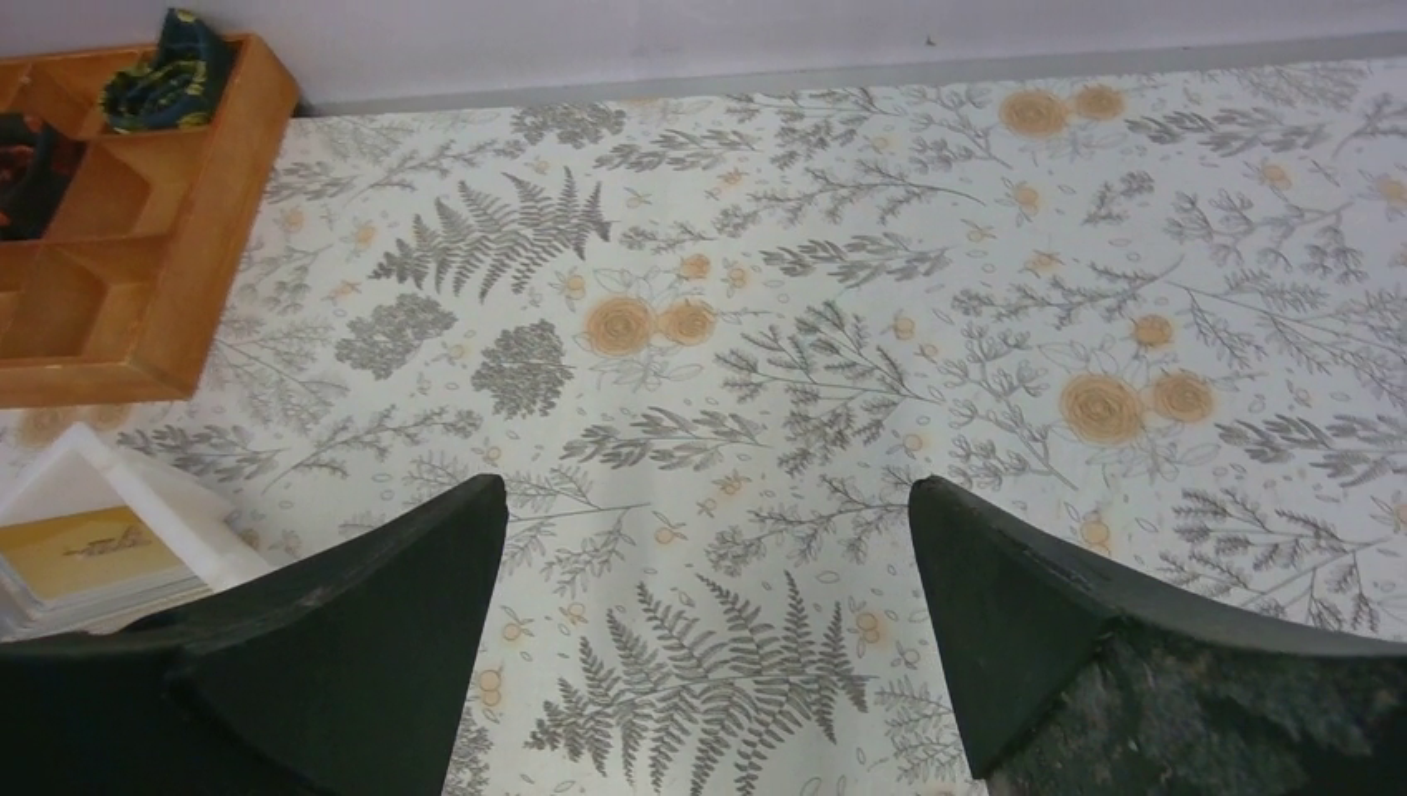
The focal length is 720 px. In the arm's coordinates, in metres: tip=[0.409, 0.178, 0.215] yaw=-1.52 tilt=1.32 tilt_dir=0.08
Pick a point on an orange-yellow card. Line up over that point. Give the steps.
Orange-yellow card: at (75, 554)
Going straight down, the gripper lands at: (766, 635)
Error right in the image: about -0.312 m
Error up in the image: about 0.031 m
Image right, in the arm's axes = (cos(yaw), sin(yaw)) = (cos(-1.52), sin(-1.52)) = (0.051, -0.999)
Image up, in the arm's axes = (-sin(yaw), cos(yaw)) = (0.999, 0.051)
Move = error right * image right + error up * image up = -0.312 * (0.051, -0.999) + 0.031 * (0.999, 0.051) = (0.015, 0.313) m
Goal = tip + move = (0.409, 0.178) + (0.015, 0.313) = (0.424, 0.491) m
Distance to move = sqrt(0.015^2 + 0.313^2) = 0.313 m
Already lined up (within 0.02 m)? 0.313 >= 0.02, so no
